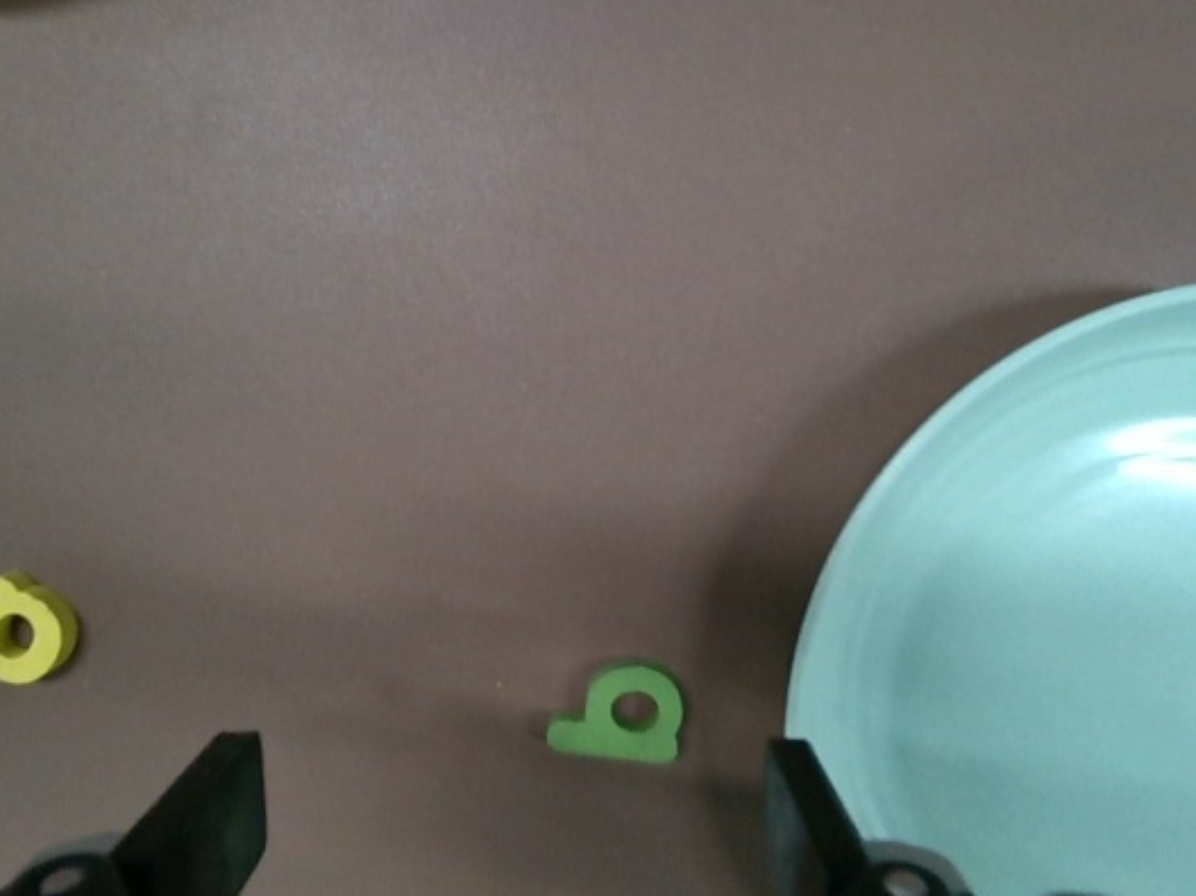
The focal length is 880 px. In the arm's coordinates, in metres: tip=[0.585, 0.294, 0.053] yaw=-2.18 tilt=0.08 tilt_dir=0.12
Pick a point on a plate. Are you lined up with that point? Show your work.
Plate: pixel (1045, 677)
Where the gripper would land: (546, 662)
Error right in the picture: about 0.122 m
Error up in the picture: about -0.002 m
Picture right, in the arm's axes = (cos(yaw), sin(yaw)) = (cos(-2.18), sin(-2.18)) = (-0.572, -0.820)
Picture up, in the arm's axes = (-sin(yaw), cos(yaw)) = (0.820, -0.572)
Move = error right * picture right + error up * picture up = 0.122 * (-0.572, -0.820) + (-0.002) * (0.820, -0.572) = (-0.071, -0.099) m
New position = tip + move = (0.585, 0.294) + (-0.071, -0.099) = (0.514, 0.195) m
Distance to move = sqrt((-0.071)^2 + (-0.099)^2) = 0.122 m
Lined up (within 0.02 m)? 0.122 >= 0.02, so no
